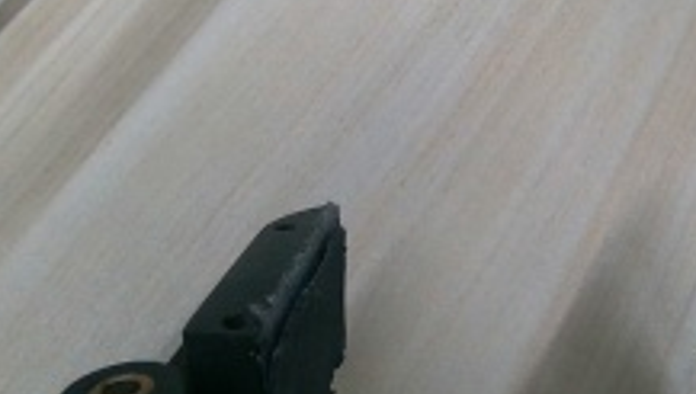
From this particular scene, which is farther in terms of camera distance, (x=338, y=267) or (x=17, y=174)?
(x=17, y=174)

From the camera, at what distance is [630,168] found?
0.124 metres

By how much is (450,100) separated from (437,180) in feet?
0.055

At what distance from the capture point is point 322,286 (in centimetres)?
8.5

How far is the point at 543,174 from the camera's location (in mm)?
125

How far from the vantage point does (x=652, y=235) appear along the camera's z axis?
4.69 inches

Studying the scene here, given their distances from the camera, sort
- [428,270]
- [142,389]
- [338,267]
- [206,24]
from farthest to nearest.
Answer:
1. [206,24]
2. [428,270]
3. [338,267]
4. [142,389]

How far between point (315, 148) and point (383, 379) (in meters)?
0.043

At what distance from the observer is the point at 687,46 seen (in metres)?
0.133

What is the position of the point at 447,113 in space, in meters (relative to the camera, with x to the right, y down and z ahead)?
(0.019, -0.016, 0.131)

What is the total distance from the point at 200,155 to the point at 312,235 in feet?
0.164

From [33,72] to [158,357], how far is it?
59 mm

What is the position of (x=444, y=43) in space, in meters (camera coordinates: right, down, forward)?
(0.019, -0.030, 0.136)

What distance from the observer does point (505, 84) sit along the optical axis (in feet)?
0.434

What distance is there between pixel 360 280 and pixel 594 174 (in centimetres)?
4.7

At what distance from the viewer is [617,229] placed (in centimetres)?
12.0

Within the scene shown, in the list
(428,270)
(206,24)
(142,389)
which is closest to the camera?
(142,389)

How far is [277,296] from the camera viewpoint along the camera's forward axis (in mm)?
74

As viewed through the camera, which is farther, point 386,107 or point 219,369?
point 386,107

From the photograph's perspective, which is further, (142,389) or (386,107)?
(386,107)

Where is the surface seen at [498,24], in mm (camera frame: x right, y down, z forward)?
(30, -35, 138)

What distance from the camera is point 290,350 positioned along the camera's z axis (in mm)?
73

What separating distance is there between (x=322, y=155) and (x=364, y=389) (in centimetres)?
4.2
